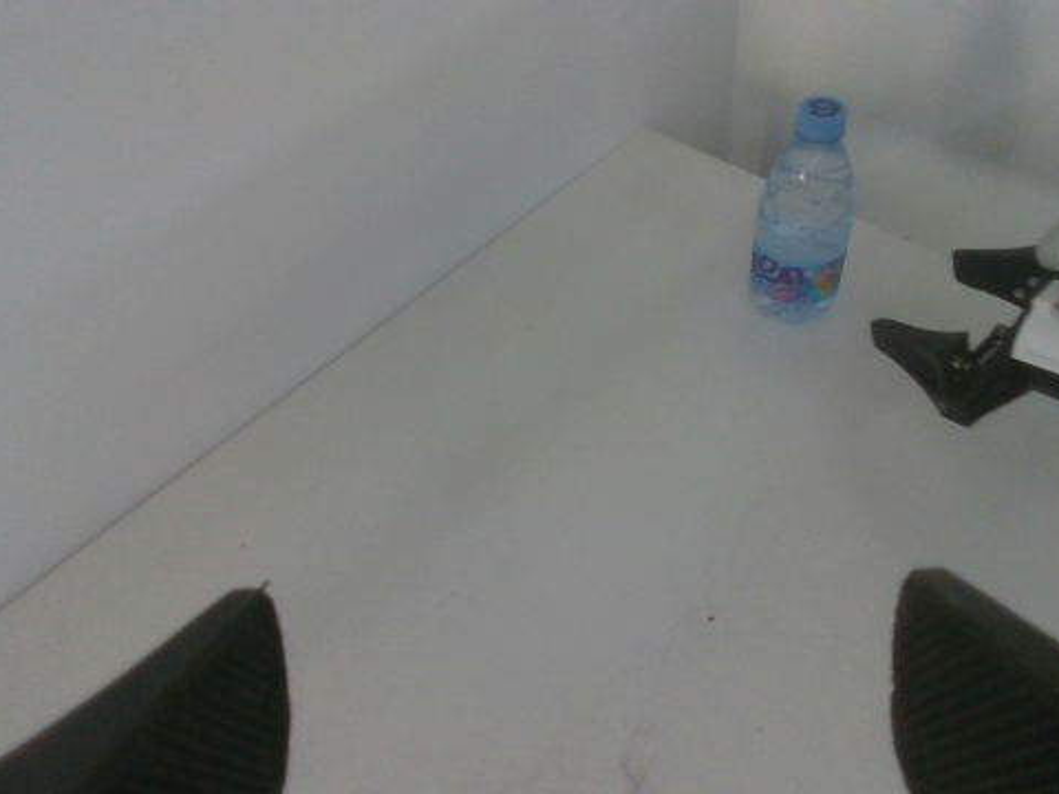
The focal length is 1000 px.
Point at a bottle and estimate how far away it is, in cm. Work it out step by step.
Position in the image: (808, 195)
Opposite edges: (762, 202), (851, 216)
Size in the image = sqrt((851 - 762)^2 + (216 - 202)^2) = 90 px
Actual size: about 6.1 cm
Depth = focal length * actual size / size in the image = 1000 * 6.1 / 90 = 67.8 cm
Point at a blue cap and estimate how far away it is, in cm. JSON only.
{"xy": [824, 111], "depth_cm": 62.0}
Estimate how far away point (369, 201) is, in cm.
72.2
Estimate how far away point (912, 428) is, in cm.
67.1
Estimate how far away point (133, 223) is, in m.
0.587
